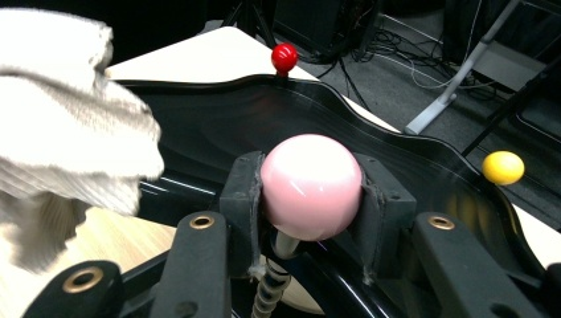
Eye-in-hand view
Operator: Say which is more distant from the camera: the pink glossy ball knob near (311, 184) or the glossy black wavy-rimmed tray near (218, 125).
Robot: glossy black wavy-rimmed tray
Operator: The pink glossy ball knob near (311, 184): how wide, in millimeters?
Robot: 28
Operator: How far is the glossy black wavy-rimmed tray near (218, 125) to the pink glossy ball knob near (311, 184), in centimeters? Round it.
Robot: 16
